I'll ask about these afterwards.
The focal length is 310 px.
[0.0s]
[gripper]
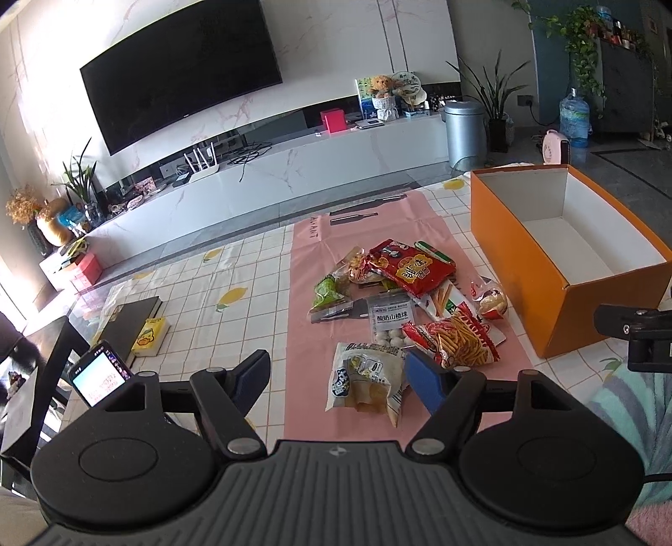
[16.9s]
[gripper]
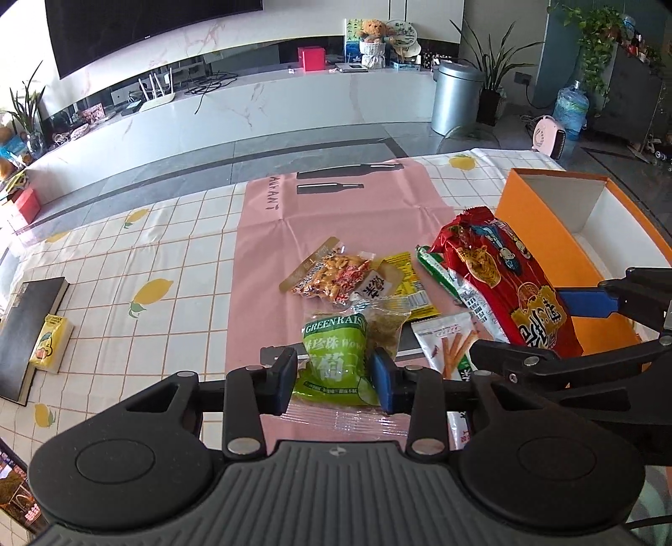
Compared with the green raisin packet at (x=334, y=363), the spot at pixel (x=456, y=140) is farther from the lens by 1330 millimeters.
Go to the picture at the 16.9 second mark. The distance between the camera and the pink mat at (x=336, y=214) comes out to 406 millimeters.
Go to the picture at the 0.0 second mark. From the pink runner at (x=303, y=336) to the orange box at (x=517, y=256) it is 300 millimeters.
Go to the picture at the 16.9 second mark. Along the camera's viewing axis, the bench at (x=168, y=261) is 365 millimeters out.
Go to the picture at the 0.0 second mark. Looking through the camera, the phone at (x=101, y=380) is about 259 millimeters away.
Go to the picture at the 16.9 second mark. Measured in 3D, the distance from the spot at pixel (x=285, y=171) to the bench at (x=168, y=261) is 997 millimeters.
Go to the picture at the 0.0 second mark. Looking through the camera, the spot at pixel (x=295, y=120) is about 1810 millimeters away.
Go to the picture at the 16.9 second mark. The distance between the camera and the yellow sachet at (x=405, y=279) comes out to 324 millimeters.
